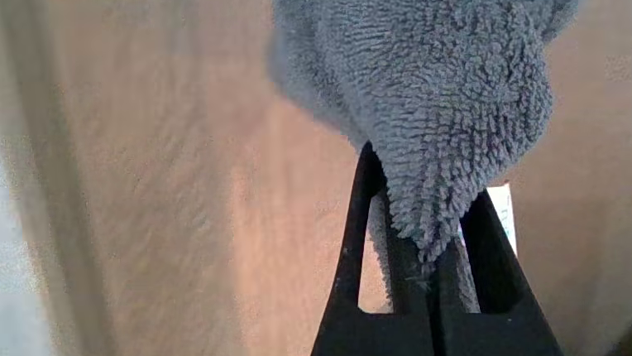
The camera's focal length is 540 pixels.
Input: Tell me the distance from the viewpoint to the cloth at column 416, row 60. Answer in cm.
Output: 10.1
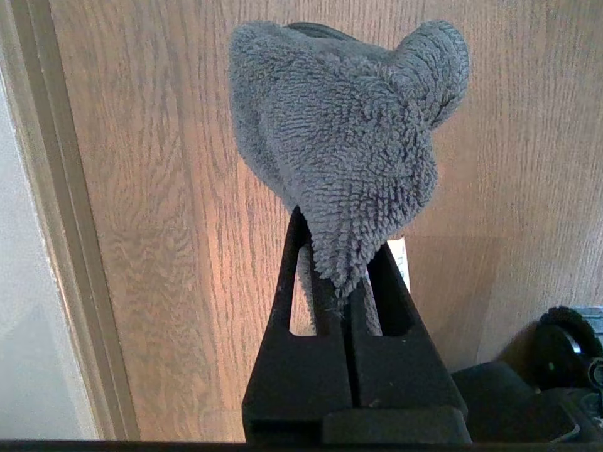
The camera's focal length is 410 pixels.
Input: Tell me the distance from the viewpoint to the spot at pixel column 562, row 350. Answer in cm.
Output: 47.1
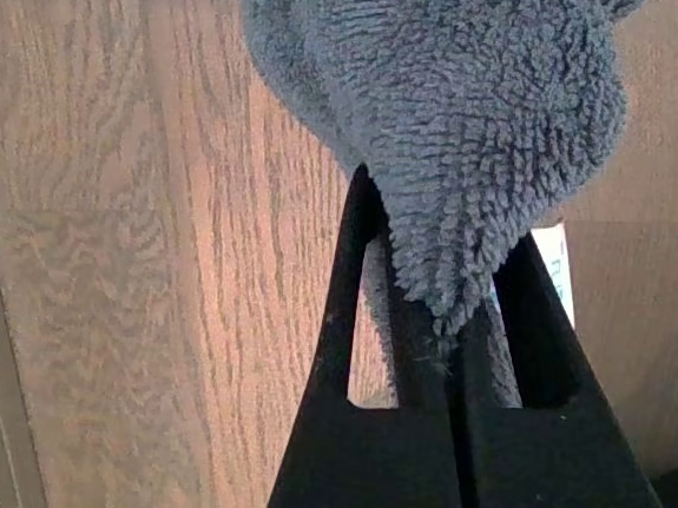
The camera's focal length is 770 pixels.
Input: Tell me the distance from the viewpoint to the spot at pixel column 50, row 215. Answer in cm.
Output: 49.7
